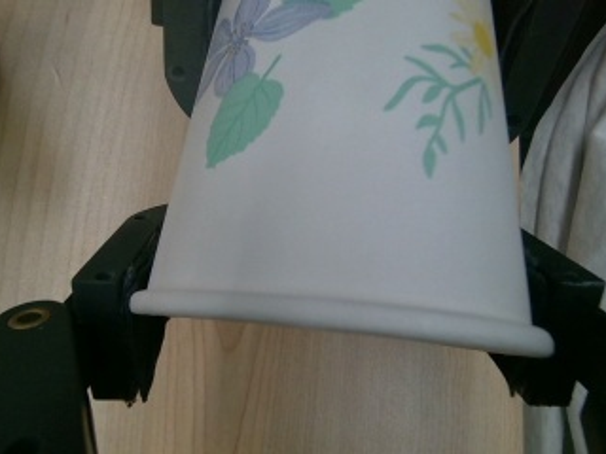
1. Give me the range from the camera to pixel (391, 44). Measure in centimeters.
6.3
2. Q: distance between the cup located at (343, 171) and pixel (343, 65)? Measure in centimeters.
1.7
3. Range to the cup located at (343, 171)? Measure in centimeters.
5.9
